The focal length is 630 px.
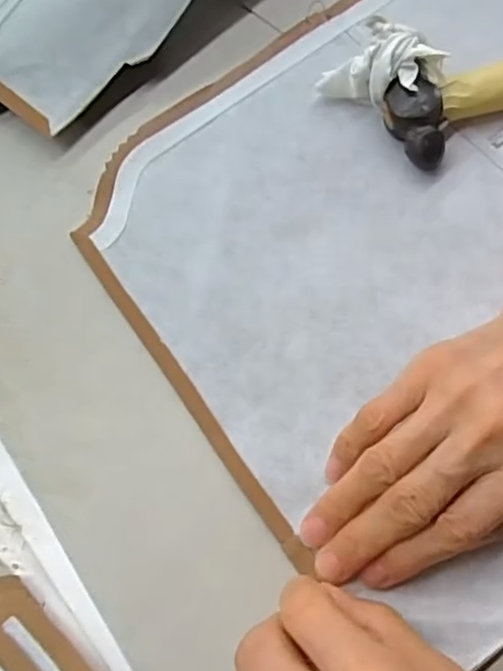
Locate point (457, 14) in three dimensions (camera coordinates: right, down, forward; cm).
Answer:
(12.5, -19.4, 35.7)

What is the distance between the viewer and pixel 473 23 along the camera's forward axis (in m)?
0.355

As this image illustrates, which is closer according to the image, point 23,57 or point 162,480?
point 162,480

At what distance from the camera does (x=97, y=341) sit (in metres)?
0.324

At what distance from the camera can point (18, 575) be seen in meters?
0.293

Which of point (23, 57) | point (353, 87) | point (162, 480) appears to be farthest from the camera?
point (23, 57)

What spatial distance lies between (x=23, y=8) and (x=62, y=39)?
32 mm

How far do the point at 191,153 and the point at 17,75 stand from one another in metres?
0.112

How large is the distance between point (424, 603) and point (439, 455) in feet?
0.222

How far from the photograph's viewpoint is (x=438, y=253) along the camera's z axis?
31.0 cm

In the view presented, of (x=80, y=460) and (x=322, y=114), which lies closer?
(x=80, y=460)

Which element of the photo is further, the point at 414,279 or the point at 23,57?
the point at 23,57

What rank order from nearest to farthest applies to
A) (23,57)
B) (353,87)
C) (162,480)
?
(162,480), (353,87), (23,57)

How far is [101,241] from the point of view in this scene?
34.1 cm

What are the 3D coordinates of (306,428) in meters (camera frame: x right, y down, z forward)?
(0.028, 0.041, 0.294)

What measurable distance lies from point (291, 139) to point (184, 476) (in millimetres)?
190

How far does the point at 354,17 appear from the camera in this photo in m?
0.365

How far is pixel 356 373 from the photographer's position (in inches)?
11.75

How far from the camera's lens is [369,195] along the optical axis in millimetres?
330

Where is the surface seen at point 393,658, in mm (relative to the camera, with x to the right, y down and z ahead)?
(46, 100, 201)

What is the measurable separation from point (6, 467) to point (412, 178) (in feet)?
0.817

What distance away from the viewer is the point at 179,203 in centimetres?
34.4

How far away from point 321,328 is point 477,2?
0.229 meters
